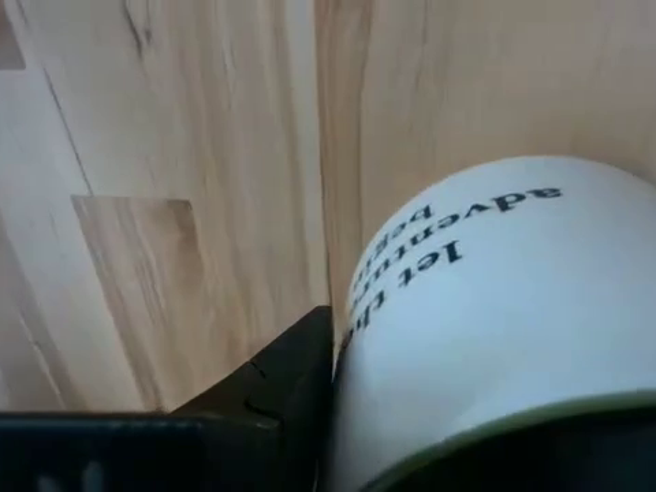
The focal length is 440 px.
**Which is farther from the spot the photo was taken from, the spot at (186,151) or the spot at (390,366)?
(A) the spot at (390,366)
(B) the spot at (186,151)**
B

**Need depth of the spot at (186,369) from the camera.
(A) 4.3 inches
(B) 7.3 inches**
B

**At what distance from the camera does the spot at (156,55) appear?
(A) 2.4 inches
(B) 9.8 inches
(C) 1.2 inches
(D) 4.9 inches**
D

